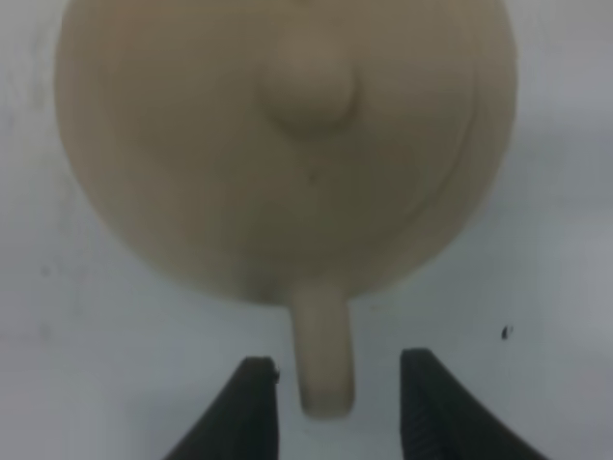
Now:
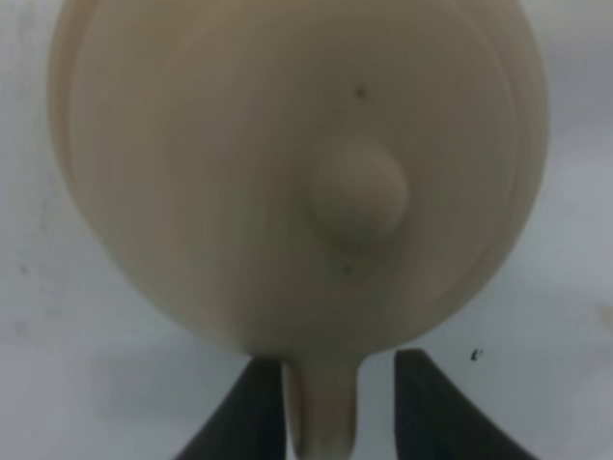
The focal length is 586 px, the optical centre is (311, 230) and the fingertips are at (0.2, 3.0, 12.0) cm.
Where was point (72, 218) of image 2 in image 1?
[86, 216]
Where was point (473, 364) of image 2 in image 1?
[503, 343]
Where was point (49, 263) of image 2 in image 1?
[68, 263]
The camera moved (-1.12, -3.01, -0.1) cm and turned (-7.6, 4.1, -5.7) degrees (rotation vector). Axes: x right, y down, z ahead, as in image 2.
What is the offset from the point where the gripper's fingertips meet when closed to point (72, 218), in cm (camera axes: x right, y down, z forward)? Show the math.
In image 1: (86, 216)
Lens distortion: small
Corrected for the turn = (86, 216) rotated by (7.6, -4.1, 5.7) degrees = (39, 110)
Disparity in y = 110 - 218 = -108 px
Pixels from centre = 110 - 230 = -120 px
Depth = (focal length * move down - pixels from centre * move ahead) / disparity = (586 * (-3.01) - (-120) * (-0.1)) / (-108) = (-1763.86 - 12) / (-108) = -1775.86 / (-108) = 16.4 cm
Right of the camera = (x - centre x) * depth / focal length = (72 - 311) * 16.4 / 586 = -6.7 cm
Down from the camera = (y - centre y) * depth / focal length = (218 - 230) * 16.4 / 586 = -0.3 cm
Offset = (right, down, depth) - fingertips = (-6.7, -0.3, 16.4) - (0.2, 3.0, 12.0) = (-6.9, -3.3, 4.4) cm
Between the fingers? no
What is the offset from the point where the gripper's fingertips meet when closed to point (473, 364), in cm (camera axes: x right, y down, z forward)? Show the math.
In image 1: (503, 343)
Lens distortion: small
Corrected for the turn = (503, 343) rotated by (7.6, -4.1, 5.7) degrees = (447, 278)
Disparity in y = 278 - 364 = -86 px
Pixels from centre = 278 - 230 = 48 px
Depth = (focal length * move down - pixels from centre * move ahead) / disparity = (586 * (-3.01) - 48 * (-0.1)) / (-86) = (-1763.86 - (-4.8)) / (-86) = -1759.06 / (-86) = 20.5 cm
Right of the camera = (x - centre x) * depth / focal length = (473 - 311) * 20.5 / 586 = 5.7 cm
Down from the camera = (y - centre y) * depth / focal length = (364 - 230) * 20.5 / 586 = 4.7 cm
Offset = (right, down, depth) - fingertips = (5.7, 4.7, 20.5) - (0.2, 3.0, 12.0) = (5.5, 1.7, 8.5) cm
Between the fingers? no
